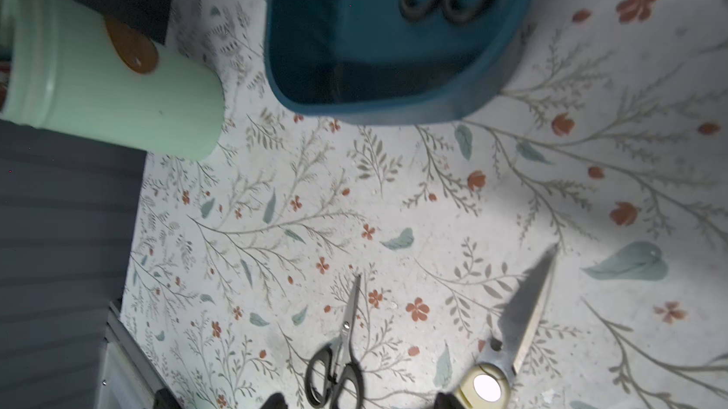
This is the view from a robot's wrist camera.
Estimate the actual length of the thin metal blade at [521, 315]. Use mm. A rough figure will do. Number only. 77
